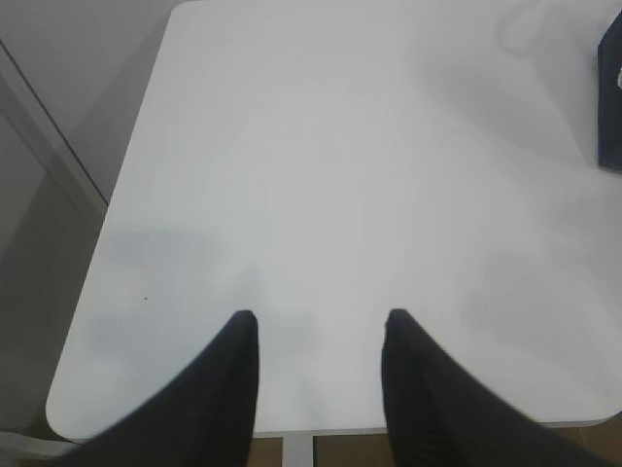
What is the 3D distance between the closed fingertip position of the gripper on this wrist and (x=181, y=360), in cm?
28.1

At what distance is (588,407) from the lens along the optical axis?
32.6 centimetres

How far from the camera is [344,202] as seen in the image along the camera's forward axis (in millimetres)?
452

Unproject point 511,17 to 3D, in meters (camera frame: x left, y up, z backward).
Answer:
(-0.256, 0.256, -0.617)

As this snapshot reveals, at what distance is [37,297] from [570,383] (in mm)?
817

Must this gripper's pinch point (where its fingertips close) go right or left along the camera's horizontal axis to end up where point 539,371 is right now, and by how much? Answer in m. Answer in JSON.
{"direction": "right", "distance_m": 0.160}

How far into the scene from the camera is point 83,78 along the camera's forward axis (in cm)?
73.1

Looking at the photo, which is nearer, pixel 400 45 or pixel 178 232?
pixel 178 232

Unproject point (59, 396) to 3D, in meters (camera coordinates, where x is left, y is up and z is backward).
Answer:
(0.188, -0.134, -0.361)

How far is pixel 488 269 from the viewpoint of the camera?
397 mm

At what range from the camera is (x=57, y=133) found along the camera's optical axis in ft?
2.610

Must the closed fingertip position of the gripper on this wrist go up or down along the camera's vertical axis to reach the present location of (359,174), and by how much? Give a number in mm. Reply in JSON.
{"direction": "up", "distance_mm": 78}

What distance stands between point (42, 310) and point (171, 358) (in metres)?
0.598

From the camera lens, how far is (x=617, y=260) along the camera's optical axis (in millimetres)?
393

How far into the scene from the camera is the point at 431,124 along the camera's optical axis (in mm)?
510

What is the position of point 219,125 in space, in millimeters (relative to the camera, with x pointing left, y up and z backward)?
(103, 103, -535)

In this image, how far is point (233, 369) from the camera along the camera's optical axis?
91 mm

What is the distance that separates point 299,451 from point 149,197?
27.4 centimetres

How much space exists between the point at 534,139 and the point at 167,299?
38.2 centimetres

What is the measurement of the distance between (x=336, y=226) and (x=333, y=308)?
8.3 centimetres

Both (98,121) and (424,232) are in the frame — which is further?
(98,121)

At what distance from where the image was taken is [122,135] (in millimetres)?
830

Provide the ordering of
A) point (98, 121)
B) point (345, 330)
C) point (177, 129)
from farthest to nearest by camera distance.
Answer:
point (98, 121) > point (177, 129) > point (345, 330)

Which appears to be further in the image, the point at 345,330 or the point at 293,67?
the point at 293,67

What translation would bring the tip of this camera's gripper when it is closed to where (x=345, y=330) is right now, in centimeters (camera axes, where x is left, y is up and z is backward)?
(-2.4, -5.3, -25.4)

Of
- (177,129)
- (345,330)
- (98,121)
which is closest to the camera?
(345,330)

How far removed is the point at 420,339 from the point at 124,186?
17.51 inches
